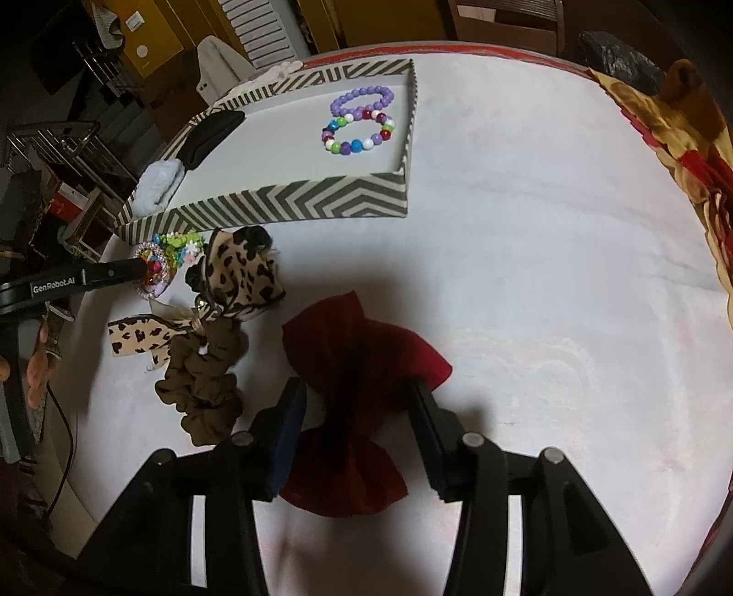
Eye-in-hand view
nearer the camera, pixel [264, 84] or pixel [506, 232]: pixel [506, 232]
pixel [306, 157]/pixel [539, 327] closer to camera: pixel [539, 327]
camera range to pixel [337, 250]: 17 cm
